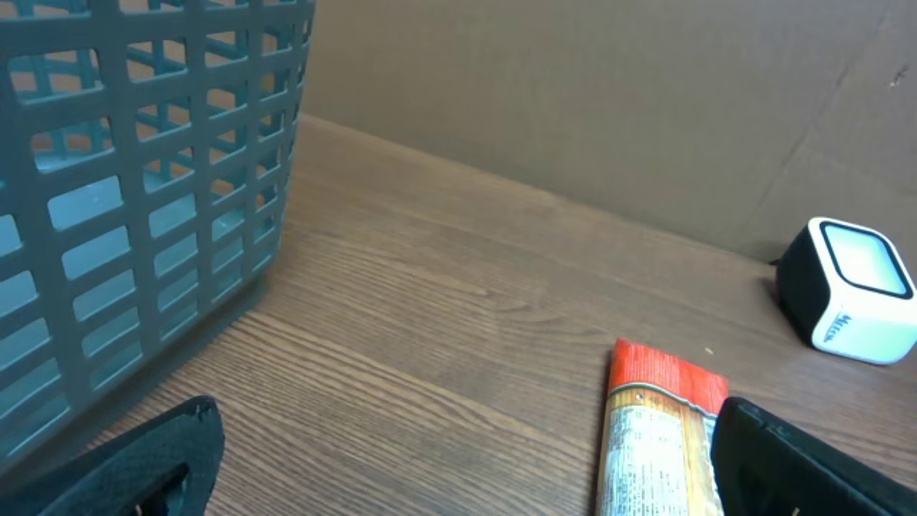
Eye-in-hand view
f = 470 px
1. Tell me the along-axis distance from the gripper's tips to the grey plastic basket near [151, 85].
11.0 centimetres
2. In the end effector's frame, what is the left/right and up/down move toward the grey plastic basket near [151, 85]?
left by 11.3 centimetres and up by 5.5 centimetres
